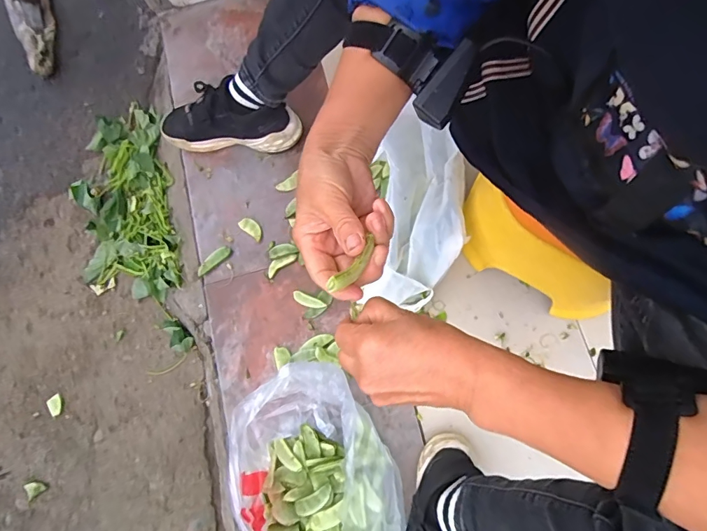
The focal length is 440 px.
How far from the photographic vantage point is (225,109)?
723mm

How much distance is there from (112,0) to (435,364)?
1.256 m

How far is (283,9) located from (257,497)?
657 millimetres

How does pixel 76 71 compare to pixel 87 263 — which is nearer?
pixel 87 263

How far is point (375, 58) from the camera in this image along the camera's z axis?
35.3 cm

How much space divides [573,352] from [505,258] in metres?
0.187

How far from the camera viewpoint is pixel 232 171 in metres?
0.808

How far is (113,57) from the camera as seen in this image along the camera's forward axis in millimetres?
1046

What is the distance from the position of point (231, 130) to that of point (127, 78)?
441 millimetres

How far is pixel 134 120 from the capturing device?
963mm

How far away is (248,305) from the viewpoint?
737 millimetres

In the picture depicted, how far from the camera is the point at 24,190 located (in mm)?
937

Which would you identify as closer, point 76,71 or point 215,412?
point 215,412

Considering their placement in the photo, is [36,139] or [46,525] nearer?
[46,525]

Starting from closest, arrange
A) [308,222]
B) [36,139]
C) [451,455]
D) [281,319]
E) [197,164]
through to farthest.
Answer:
[308,222] → [451,455] → [281,319] → [197,164] → [36,139]

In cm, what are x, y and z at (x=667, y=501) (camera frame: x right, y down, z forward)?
(16.5, 12.4, 23.0)

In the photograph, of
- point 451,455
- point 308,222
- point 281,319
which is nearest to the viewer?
point 308,222

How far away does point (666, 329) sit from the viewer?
13.24 inches

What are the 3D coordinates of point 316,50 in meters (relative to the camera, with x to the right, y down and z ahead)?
(-0.054, -0.312, 0.634)

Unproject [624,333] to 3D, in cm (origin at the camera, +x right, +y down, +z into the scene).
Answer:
(22.2, 5.6, 36.0)

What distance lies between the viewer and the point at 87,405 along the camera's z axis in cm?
80.7

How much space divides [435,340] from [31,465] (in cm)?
84.5

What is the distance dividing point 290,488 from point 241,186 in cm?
50.6
